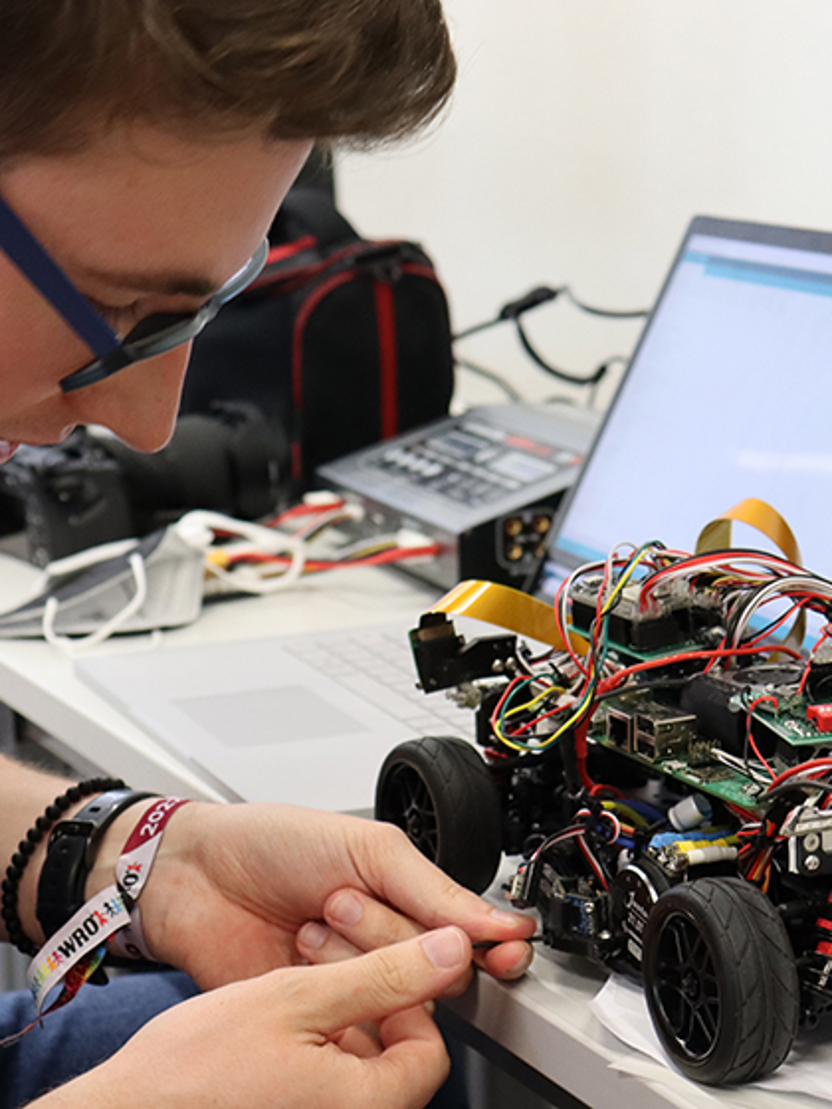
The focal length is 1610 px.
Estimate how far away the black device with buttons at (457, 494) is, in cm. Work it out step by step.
Endpoints: (318, 471), (582, 464)
Real size ≈ 25.0 cm
Apparent size = sqrt((582 - 318)^2 + (471 - 464)^2) = 264 px
Distance = focal length * real size / apparent size = 1610 * 25.0 / 264 = 152.5 cm
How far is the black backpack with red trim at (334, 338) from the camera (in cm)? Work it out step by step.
Endpoints: (433, 265), (295, 486)
Real size ≈ 27.9 cm
Apparent size = sqrt((433 - 295)^2 + (486 - 265)^2) = 261 px
Distance = focal length * real size / apparent size = 1610 * 27.9 / 261 = 172.1 cm
